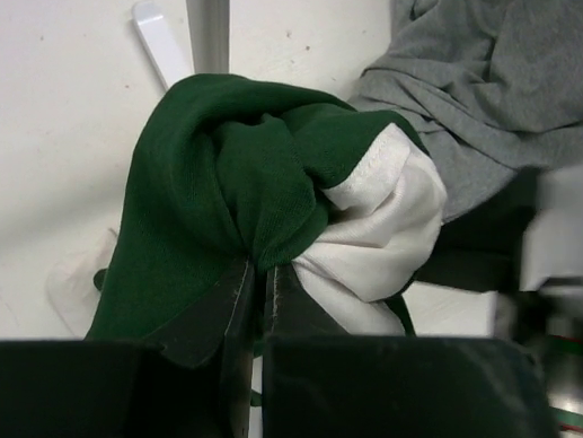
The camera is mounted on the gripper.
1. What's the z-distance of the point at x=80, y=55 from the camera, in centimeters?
The point at x=80, y=55 sits about 46 centimeters away.
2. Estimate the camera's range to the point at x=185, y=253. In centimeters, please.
Looks like 16 centimeters.
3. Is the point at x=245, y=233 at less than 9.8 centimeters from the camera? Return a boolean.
False
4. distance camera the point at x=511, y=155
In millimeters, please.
I'd estimate 454 millimeters.
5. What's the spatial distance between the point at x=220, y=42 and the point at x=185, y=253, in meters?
0.15 meters
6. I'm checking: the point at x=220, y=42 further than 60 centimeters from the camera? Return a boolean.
False
